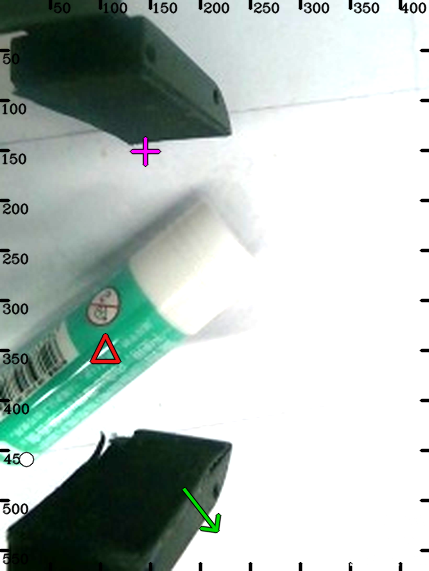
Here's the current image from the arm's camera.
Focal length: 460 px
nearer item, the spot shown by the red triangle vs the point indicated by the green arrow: spot shown by the red triangle
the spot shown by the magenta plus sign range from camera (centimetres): 13
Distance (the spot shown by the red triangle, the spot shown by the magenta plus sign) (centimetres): 6
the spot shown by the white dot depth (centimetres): 13
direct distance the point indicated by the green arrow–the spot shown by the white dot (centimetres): 7
